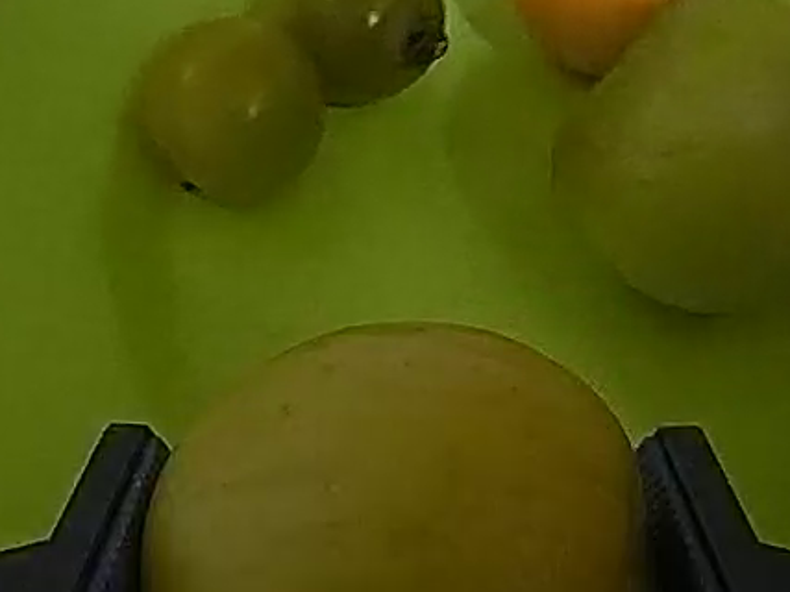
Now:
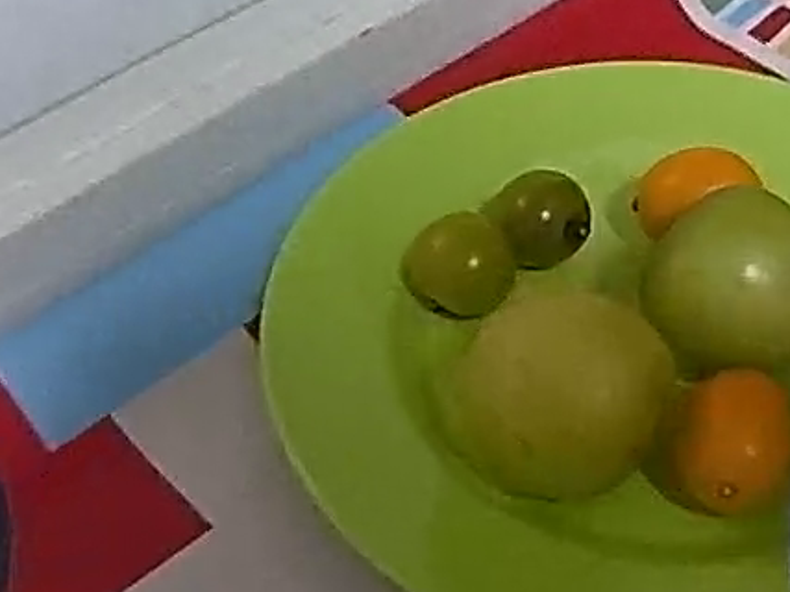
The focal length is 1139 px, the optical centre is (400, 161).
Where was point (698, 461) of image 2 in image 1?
hidden
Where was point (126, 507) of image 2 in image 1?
out of view
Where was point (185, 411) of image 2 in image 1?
out of view
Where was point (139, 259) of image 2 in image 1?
out of view
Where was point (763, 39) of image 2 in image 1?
out of view
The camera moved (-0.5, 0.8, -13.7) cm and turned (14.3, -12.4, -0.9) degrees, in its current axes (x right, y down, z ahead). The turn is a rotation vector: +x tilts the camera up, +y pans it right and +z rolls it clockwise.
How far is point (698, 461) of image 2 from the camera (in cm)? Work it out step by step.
Same point in image 1: hidden, so can't triangulate
Estimated depth ≈ 24.9 cm
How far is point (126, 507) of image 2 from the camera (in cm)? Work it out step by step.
Same point in image 1: out of view, so can't triangulate
Estimated depth ≈ 27.7 cm
